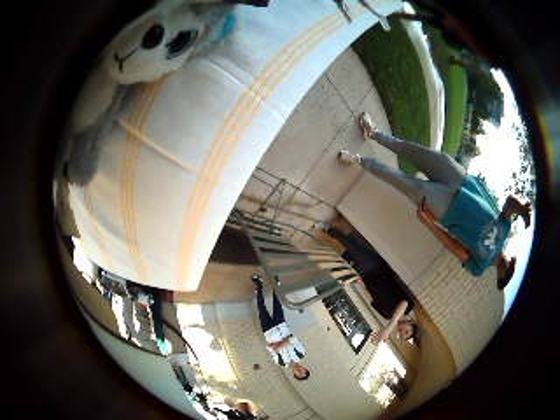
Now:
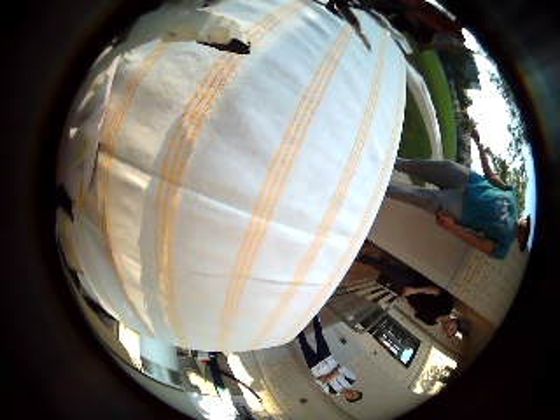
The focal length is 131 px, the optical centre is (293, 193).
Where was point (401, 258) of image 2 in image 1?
[370, 239]
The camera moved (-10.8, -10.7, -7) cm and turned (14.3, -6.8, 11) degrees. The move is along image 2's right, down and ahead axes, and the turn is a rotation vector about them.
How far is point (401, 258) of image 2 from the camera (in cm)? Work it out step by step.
In image 1: (370, 239)
Lens distortion: too large to triangulate
Depth by eye ≈ 102.2 cm
